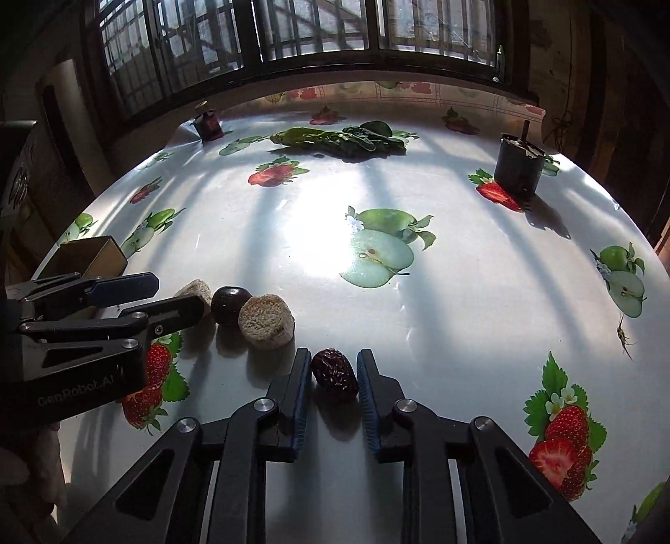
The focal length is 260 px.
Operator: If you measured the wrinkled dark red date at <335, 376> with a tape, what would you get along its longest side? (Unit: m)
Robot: About 0.028 m
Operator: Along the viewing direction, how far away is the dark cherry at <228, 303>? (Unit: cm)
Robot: About 14.0 cm
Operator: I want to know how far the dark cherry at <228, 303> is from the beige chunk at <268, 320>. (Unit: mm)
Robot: About 30 mm
